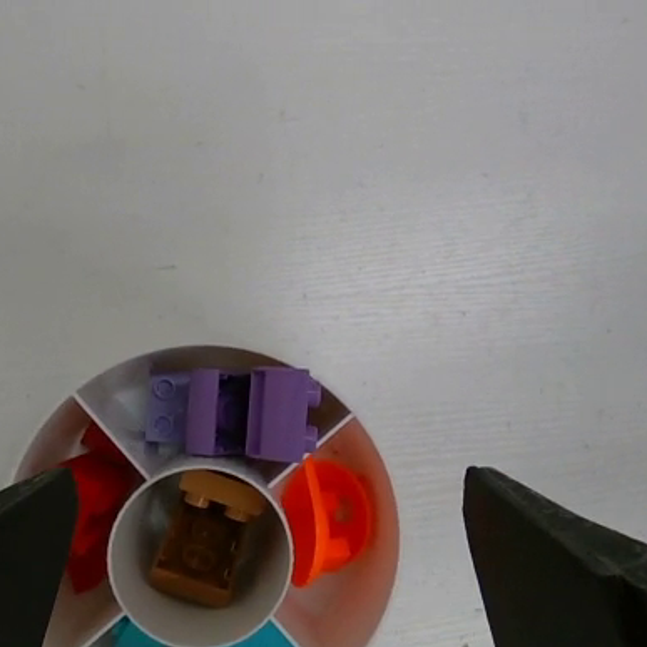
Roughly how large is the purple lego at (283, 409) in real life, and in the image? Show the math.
Physical size ≈ 3.0 cm
Edge pixels: (280, 460), (287, 368)
Size in pixels = √((287 − 280)² + (460 − 368)²) = 92 px
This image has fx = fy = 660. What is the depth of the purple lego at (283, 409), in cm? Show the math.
Depth = focal length × physical size / size in pixels = 660 × 3.0 / 92 = 21.5 cm
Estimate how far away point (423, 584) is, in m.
0.344
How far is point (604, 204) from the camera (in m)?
0.349
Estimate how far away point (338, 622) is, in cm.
26.3
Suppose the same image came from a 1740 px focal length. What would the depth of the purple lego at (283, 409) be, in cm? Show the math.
Depth = focal length × physical size / size in pixels = 1740 × 3.0 / 92 = 56.7 cm
